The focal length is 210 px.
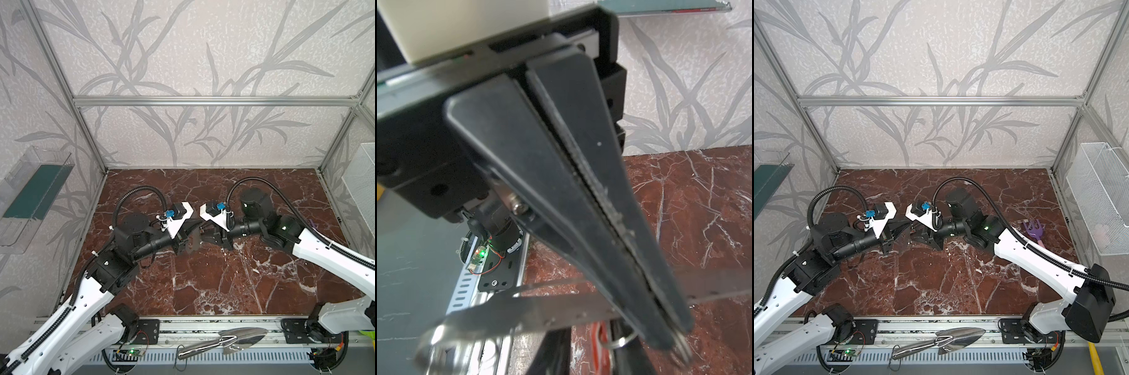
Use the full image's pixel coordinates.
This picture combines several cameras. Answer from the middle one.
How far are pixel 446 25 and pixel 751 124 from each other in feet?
2.650

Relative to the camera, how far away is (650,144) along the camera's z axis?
0.663 metres

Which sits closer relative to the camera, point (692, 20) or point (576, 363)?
point (576, 363)

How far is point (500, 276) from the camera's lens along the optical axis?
42.9 centimetres

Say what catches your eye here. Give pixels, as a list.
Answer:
- keyring (624, 341)

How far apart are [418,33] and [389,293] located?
0.539m

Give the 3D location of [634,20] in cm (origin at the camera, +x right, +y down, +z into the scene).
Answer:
(15.9, -35.0, 46.0)

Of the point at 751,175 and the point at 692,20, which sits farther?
the point at 751,175

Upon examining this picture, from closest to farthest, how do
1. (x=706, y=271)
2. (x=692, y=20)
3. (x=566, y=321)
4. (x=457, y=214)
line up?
(x=566, y=321)
(x=457, y=214)
(x=706, y=271)
(x=692, y=20)

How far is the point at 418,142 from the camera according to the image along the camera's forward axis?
0.067 meters

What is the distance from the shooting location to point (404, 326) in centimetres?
40.6

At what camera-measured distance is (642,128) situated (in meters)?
0.629

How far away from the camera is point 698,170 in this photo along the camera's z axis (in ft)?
1.744

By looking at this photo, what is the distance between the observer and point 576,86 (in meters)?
0.062

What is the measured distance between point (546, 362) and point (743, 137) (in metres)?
0.825

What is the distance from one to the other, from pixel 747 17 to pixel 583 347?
710 millimetres

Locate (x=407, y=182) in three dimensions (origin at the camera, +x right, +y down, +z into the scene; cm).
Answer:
(-4.9, -0.2, 7.4)

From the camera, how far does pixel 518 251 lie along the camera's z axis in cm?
45.6
